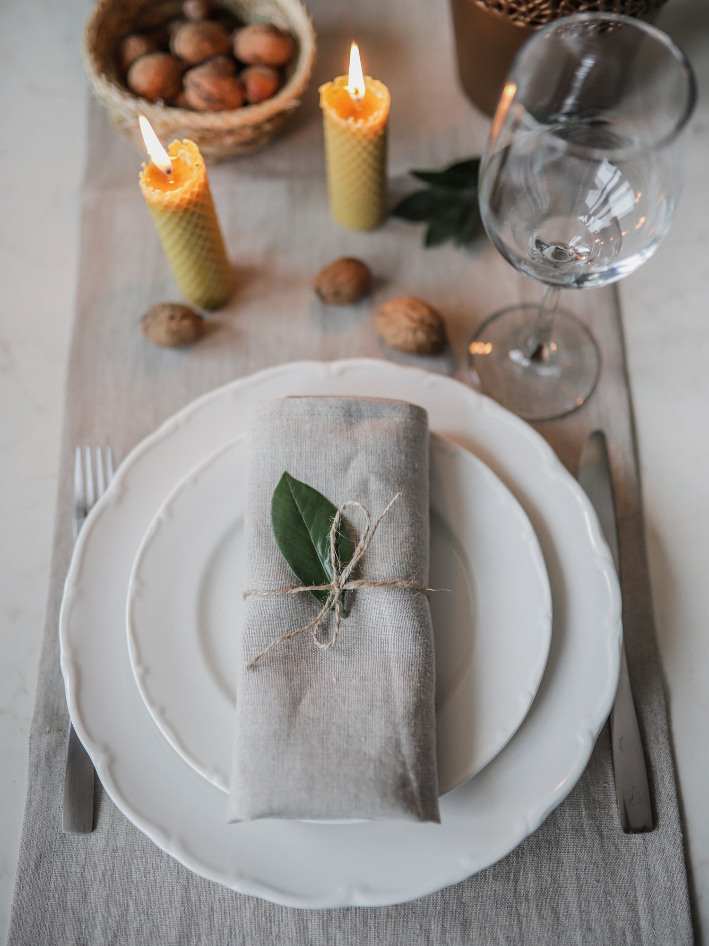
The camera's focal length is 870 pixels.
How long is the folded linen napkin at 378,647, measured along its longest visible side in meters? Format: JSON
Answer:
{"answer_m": 0.195}
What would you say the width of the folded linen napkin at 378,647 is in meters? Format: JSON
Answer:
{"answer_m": 0.087}
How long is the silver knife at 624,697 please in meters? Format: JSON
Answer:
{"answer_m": 0.203}
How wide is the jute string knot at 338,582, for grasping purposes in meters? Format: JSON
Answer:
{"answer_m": 0.048}
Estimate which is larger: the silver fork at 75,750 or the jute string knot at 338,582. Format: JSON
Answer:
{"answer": "silver fork"}
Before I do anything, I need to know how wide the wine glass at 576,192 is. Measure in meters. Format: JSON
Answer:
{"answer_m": 0.098}
